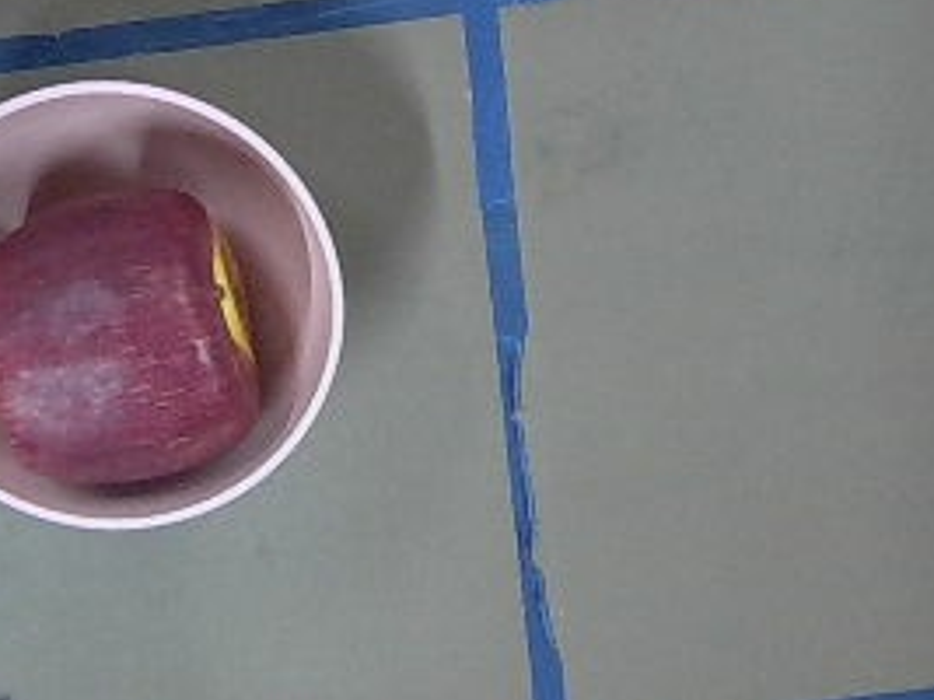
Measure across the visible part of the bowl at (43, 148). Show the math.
Physical span: about 11.7 cm
Edges: (108, 82), (108, 526)
Span in pixels = 526 - 82 = 444 px
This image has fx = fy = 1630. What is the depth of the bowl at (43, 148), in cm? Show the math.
Distance = focal length * physical span / span in pixels = 1630 * 11.7 / 444 = 43.0 cm
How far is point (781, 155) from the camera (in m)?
0.46
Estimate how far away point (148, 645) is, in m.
0.49
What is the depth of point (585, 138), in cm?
46.0
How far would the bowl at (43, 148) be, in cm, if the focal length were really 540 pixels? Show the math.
Distance = focal length * physical span / span in pixels = 540 * 11.7 / 444 = 14.2 cm
